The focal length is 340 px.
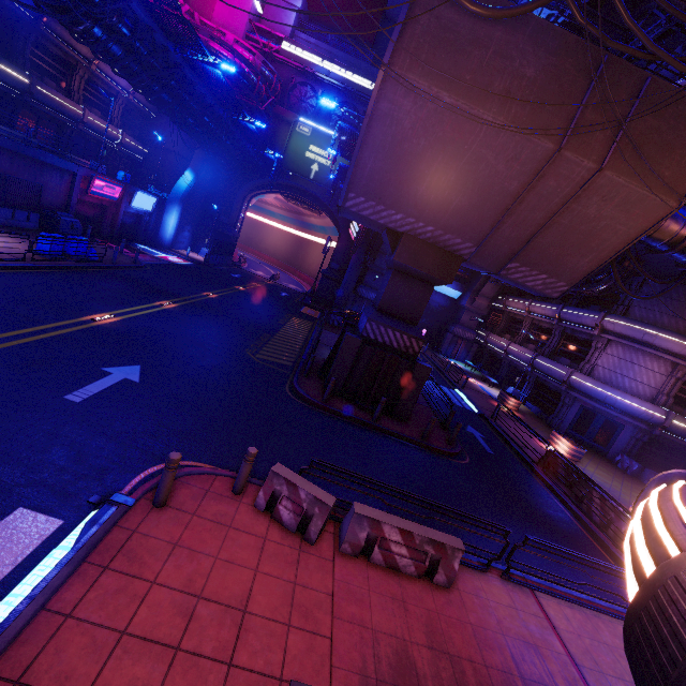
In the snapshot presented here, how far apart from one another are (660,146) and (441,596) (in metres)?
13.8

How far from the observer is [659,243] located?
13305 mm

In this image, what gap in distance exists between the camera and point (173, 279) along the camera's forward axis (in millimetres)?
24562

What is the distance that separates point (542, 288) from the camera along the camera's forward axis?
14.5m

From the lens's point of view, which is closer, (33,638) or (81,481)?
(33,638)

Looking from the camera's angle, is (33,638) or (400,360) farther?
(400,360)

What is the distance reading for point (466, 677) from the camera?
5.50 meters

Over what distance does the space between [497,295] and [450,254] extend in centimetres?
3117

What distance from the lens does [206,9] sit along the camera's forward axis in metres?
35.1

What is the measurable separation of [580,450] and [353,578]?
1916cm

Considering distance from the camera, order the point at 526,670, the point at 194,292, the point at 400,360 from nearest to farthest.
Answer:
the point at 526,670 < the point at 400,360 < the point at 194,292

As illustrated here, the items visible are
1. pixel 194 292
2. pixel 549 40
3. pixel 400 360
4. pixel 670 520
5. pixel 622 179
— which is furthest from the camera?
pixel 194 292

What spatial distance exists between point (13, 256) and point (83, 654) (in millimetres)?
18206

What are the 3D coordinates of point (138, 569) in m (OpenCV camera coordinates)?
(-3.03, 3.37, 5.10)

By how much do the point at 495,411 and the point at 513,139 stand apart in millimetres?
15991

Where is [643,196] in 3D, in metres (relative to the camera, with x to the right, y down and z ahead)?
(9.40, -4.57, 10.72)

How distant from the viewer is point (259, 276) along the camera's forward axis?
151 ft

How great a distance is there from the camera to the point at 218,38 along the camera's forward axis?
28547 millimetres

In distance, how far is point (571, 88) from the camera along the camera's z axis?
995 cm

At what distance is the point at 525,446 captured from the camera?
58.7 ft

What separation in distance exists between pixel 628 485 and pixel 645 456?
6457mm

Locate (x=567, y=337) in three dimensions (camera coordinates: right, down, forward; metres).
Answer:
(19.27, -0.51, 29.44)

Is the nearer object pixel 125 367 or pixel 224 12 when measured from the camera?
pixel 125 367
